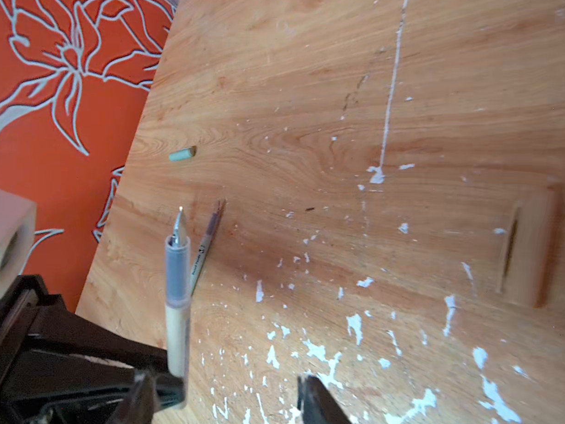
Report the depth value at the surface at 502,231. (in m) Digits only.
=> 0.200
Looking at this photo, is the surface at 296,150 or the surface at 376,149 farther from where the picture was taken?
=> surface at 296,150
How far off is the surface at 529,377 from whoever took this picture? (in m) Digits only.
=> 0.176
